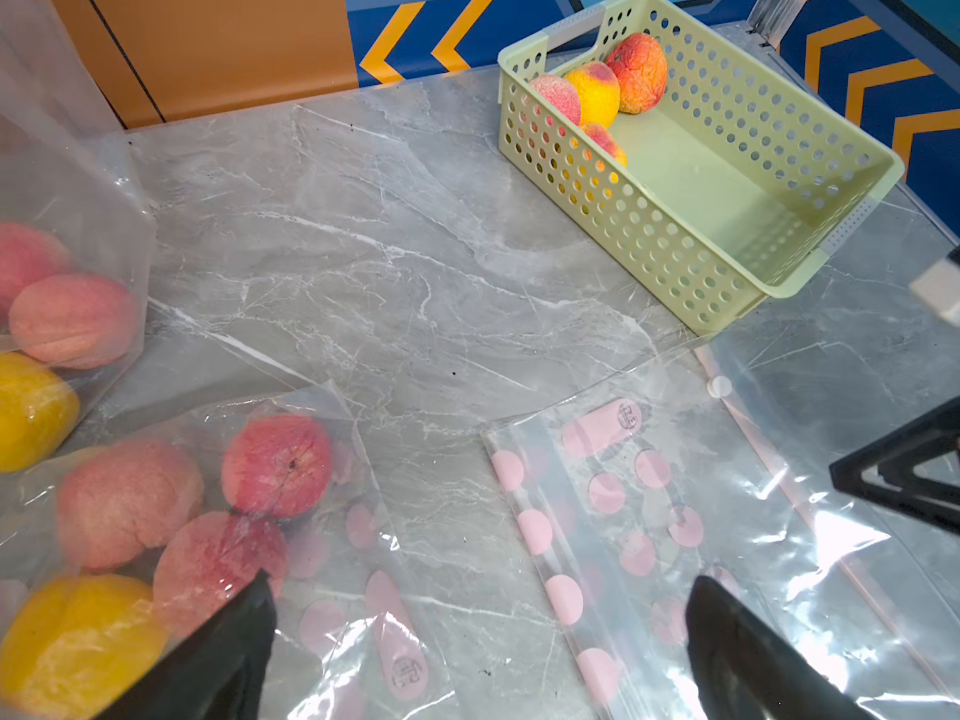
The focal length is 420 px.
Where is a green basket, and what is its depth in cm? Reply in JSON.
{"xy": [750, 182], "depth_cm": 44.1}
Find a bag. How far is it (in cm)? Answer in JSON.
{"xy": [44, 623], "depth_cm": 20.0}
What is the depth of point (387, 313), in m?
0.344
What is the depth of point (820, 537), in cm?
30.4
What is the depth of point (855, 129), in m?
0.360
